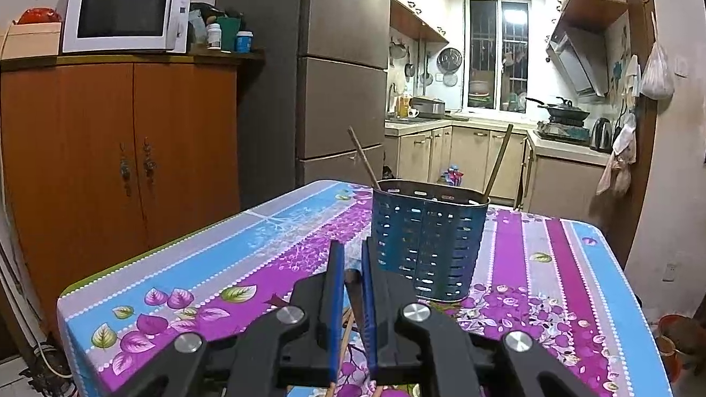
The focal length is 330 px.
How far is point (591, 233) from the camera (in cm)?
59.3
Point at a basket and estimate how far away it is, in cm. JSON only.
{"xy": [427, 229], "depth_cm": 38.6}
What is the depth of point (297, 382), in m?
0.063
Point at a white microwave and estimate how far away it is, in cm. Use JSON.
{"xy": [109, 9], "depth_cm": 62.5}
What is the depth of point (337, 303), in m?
0.084
